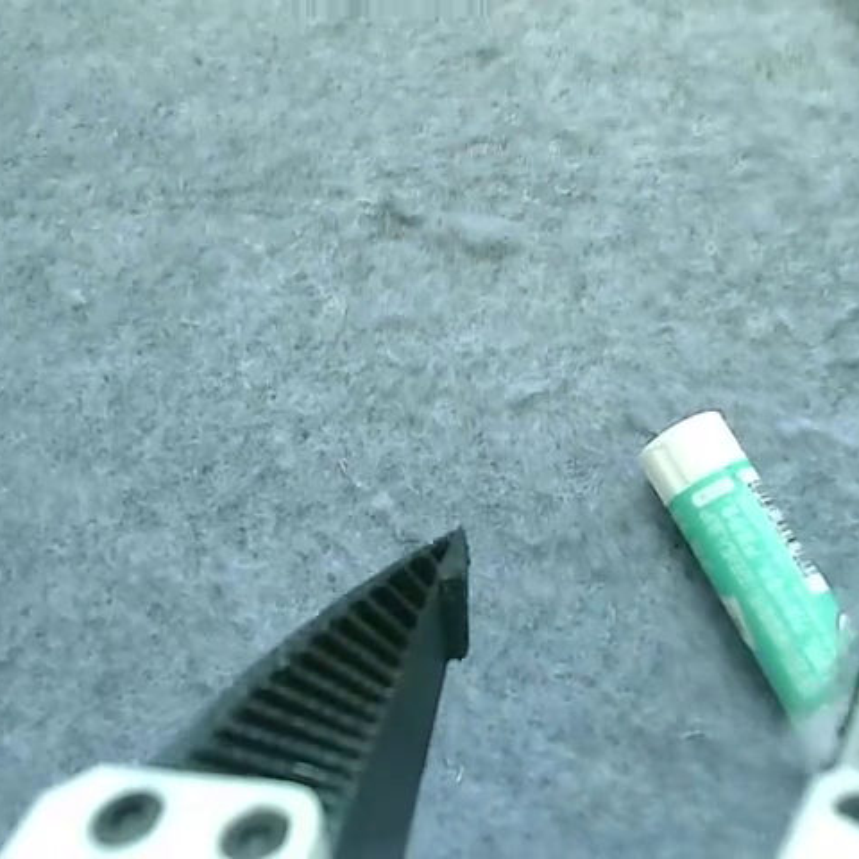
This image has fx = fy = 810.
Prompt: Any idea how wide the cylindrical glue stick is? Answer in inches. Return JSON.
Response: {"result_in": 0.7}

Prompt: Quick question, how long is the cylindrical glue stick? Answer in inches. Return JSON.
Response: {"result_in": 2.3}

